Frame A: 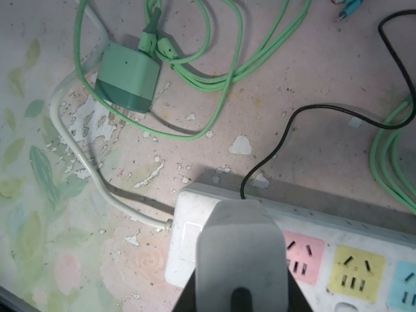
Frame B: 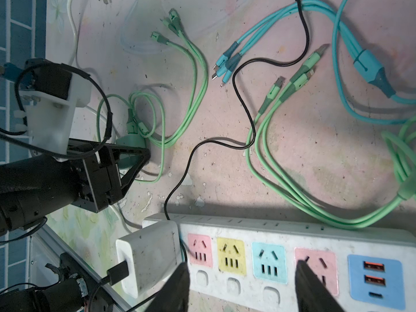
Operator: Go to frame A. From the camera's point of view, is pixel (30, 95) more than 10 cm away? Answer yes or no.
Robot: yes
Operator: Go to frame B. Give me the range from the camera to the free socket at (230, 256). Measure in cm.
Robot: approx. 20.1 cm
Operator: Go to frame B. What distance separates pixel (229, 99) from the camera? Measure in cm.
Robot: approx. 23.1 cm
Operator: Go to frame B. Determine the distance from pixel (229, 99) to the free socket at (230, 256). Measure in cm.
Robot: approx. 16.4 cm
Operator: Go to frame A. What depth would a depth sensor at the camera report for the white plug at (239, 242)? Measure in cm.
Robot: approx. 6.1 cm
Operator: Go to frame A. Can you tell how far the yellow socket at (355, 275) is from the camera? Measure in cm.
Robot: approx. 12.4 cm
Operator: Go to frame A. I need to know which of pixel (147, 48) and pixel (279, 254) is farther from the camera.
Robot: pixel (147, 48)
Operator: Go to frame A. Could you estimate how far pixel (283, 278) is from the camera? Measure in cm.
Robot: approx. 5.9 cm
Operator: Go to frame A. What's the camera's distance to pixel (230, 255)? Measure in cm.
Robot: approx. 6.2 cm
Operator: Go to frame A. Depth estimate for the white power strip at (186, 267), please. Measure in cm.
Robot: approx. 16.2 cm
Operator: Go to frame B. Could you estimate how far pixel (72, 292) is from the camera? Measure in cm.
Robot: approx. 42.1 cm
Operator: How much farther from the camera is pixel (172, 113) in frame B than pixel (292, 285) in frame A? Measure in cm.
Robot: 21.8 cm
